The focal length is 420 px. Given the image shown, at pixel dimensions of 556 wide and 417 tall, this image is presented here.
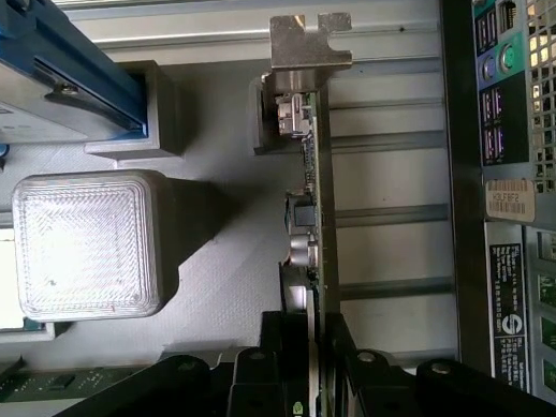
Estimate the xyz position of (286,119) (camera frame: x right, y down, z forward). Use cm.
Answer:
(0.3, -3.0, 14.4)

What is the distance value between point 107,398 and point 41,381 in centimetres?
15.4

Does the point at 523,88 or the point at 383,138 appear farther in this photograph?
the point at 383,138

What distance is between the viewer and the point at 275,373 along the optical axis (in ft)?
0.323

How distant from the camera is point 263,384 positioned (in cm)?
9.3

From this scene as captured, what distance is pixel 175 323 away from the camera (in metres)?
0.219

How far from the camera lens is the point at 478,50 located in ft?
0.665

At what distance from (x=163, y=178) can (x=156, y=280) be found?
0.021 meters

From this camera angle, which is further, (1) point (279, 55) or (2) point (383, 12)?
(2) point (383, 12)

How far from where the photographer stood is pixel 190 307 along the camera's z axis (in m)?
0.220

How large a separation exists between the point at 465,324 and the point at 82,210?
19.6 cm

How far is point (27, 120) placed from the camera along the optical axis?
15.7cm

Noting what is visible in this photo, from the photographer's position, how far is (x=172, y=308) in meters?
0.219

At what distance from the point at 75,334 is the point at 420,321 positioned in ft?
0.594

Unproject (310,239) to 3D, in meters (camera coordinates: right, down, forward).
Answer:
(0.011, 0.011, 0.146)

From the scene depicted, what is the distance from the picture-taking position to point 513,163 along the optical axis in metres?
0.182

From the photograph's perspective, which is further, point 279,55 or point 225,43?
point 225,43

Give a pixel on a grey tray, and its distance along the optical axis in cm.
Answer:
[218,261], 22.0 cm

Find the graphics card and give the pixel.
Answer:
(323, 185)
